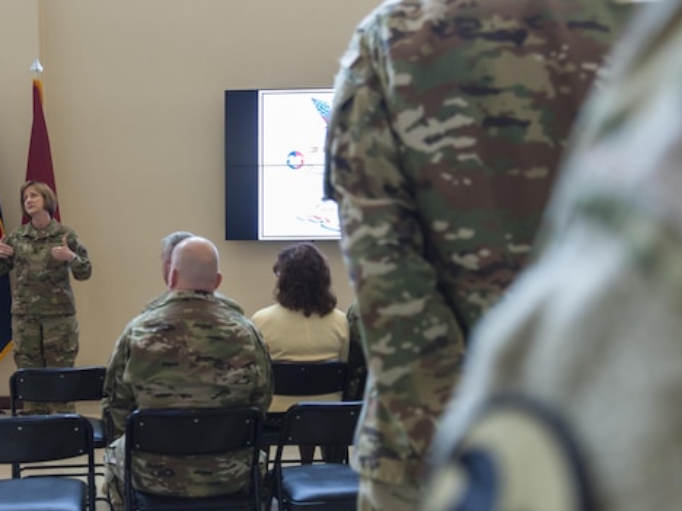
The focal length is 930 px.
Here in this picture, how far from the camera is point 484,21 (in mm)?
1311

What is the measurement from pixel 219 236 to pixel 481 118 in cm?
567

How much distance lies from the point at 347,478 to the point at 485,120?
89.5 inches

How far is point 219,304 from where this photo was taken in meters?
3.23

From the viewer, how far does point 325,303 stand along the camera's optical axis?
417 centimetres

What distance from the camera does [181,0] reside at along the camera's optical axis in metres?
6.84

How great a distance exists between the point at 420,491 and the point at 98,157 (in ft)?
19.4

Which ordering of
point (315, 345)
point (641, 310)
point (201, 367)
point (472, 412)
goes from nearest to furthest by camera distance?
point (641, 310)
point (472, 412)
point (201, 367)
point (315, 345)

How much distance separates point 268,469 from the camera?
140 inches

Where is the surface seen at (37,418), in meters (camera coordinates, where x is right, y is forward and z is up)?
(-0.99, 2.93, -0.53)

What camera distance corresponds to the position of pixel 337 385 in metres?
4.06

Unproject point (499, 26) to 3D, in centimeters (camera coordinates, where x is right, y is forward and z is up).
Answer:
(20, 131, 30)

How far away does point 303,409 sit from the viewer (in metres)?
3.21

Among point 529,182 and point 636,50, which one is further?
point 529,182

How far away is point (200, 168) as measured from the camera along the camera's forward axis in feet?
22.5

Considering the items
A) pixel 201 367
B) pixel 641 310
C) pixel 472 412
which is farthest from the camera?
pixel 201 367

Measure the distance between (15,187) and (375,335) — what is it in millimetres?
5782

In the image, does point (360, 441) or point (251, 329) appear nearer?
point (360, 441)

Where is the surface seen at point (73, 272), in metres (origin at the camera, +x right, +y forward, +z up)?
(-1.68, 5.72, -0.11)

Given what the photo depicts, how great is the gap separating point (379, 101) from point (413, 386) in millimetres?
391

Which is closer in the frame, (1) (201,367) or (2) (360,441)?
(2) (360,441)

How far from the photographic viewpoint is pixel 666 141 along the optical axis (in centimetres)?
36

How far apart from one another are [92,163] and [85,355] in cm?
142
